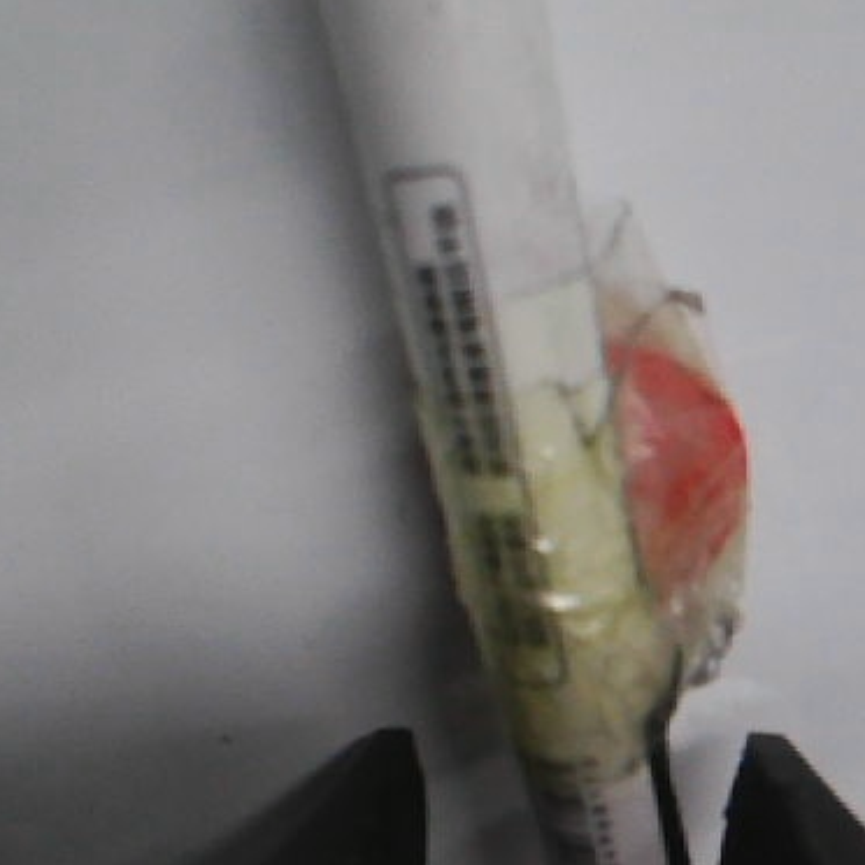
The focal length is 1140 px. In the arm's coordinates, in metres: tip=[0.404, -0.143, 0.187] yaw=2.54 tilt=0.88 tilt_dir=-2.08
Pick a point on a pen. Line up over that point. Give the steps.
Pen: pixel (473, 256)
Going straight down, the gripper lands at: (573, 814)
Offset right in the picture ~ -0.004 m
Offset up in the picture ~ 0.027 m
Picture right, in the arm's axes = (cos(yaw), sin(yaw)) = (cos(2.54), sin(2.54)) = (-0.824, 0.566)
Picture up, in the arm's axes = (-sin(yaw), cos(yaw)) = (-0.566, -0.824)
Move = offset right * picture right + offset up * picture up = -0.004 * (-0.824, 0.566) + 0.027 * (-0.566, -0.824) = (-0.012, -0.025) m
Goal = tip + move = (0.404, -0.143) + (-0.012, -0.025) = (0.392, -0.168) m
Distance to move = sqrt((-0.012)**2 + (-0.025)**2) = 0.028 m
Lined up before moving (within 0.02 m)? 0.028 >= 0.02, so no
